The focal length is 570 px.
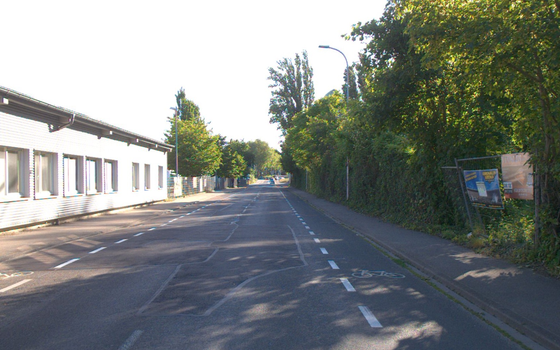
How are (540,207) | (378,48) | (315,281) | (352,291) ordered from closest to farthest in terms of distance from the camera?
(352,291)
(315,281)
(540,207)
(378,48)

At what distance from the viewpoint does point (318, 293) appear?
8025 mm

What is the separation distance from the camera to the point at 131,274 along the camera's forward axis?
9744 millimetres

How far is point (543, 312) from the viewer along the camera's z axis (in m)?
6.64

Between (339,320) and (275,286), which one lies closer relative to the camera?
(339,320)

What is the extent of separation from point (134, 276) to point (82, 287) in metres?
0.99

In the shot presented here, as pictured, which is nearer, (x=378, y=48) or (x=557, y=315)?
(x=557, y=315)

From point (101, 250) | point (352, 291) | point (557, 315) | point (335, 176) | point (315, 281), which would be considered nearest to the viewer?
point (557, 315)

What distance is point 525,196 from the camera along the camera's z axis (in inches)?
421

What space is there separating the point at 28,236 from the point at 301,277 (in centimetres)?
1051

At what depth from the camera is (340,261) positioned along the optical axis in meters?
11.1

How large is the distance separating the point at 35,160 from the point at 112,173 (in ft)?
31.3

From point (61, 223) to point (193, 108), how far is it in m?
56.9

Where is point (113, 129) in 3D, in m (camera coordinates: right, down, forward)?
(-7.28, -1.91, 24.85)

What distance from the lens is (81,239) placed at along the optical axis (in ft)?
52.9

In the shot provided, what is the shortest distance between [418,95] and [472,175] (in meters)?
4.16

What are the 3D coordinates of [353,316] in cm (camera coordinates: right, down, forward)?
(87, 159, 669)

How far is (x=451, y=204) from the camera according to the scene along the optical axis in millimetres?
16460

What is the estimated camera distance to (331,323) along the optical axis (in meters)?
6.40

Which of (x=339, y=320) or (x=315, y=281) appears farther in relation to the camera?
(x=315, y=281)

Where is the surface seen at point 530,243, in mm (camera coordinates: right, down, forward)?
(4640, 1198, 10460)

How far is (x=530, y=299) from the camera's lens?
7286mm

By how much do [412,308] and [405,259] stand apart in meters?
4.44
